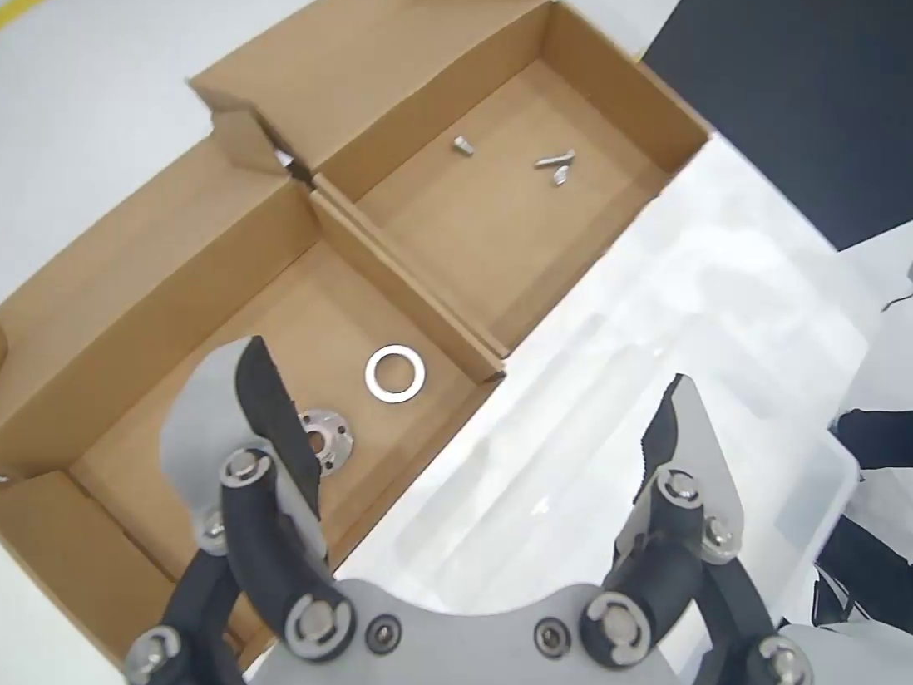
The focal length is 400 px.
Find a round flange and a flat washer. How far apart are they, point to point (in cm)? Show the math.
Round flange: pixel (326, 438), depth ≈ 33.1 cm
Flat washer: pixel (396, 372), depth ≈ 35.4 cm
Gap across the image ≈ 7.8 cm
Depth gap = 35.4 - 33.1 = 2.3 cm
Distance = √(gap across the image² + depth gap²) = √(7.8² + 2.3²) = 8.1 cm
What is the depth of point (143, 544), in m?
0.299
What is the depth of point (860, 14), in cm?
63.1
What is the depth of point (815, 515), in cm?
31.1
